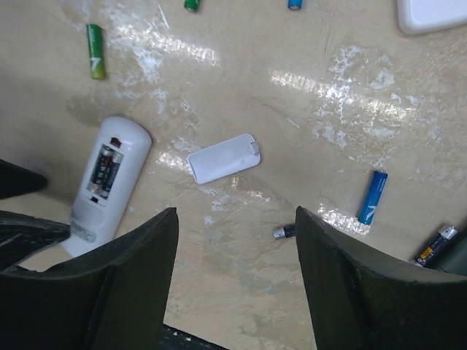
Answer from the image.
How far should the end effector advance along its axis to be level with the blue battery at (378,181)? Tell me briefly.
Answer: The blue battery at (378,181) is 5.7 centimetres ahead.
whats the distance gripper tips -> the green battery at (95,30)
Tell me briefly.
Answer: About 20.1 centimetres straight-line.
The blue battery at (378,181) sideways from the fingers: how far? Tell me briefly.
Answer: Just about 10.8 centimetres to the right.
